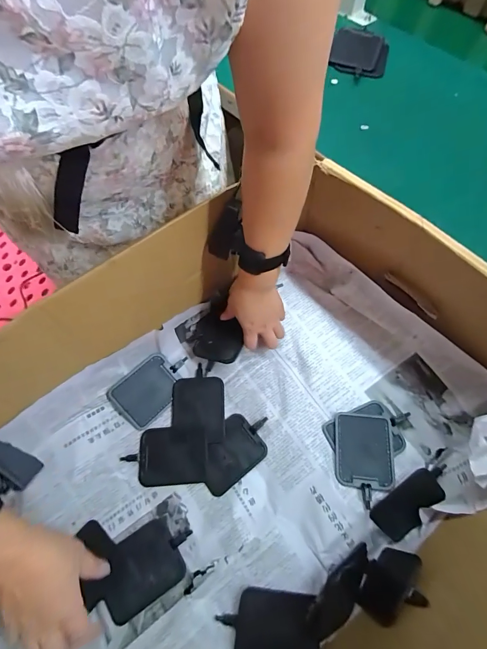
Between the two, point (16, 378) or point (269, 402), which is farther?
point (269, 402)

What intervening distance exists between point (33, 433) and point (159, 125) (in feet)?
1.334

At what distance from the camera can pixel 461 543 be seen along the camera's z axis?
425 mm

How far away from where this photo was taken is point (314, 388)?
0.539 m

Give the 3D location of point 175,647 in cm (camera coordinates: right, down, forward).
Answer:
(-7.9, 37.7, 39.8)

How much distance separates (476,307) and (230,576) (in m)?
0.442

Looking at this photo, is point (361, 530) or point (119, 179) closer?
point (119, 179)

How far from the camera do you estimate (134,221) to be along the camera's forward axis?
1.522 feet

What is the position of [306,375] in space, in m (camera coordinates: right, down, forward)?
(0.101, 0.082, 0.546)

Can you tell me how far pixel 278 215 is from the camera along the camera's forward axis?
358 mm

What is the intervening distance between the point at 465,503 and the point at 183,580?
37.1 cm

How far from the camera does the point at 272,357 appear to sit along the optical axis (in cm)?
56.3

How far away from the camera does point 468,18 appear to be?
25.51 inches

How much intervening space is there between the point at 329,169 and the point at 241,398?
34.6 cm

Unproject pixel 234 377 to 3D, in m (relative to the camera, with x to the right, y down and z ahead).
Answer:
(-0.015, 0.086, 0.547)

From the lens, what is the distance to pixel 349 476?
0.471 metres

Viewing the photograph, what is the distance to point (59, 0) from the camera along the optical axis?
6.15 inches

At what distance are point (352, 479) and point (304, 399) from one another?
12.7 centimetres

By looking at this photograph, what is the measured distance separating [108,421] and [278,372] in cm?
27.2

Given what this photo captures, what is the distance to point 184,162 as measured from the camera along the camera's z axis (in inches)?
16.72

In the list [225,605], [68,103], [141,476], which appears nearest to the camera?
[68,103]

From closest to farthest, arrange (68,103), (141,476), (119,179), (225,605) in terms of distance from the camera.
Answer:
(68,103), (119,179), (225,605), (141,476)

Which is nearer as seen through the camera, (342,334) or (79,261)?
(79,261)
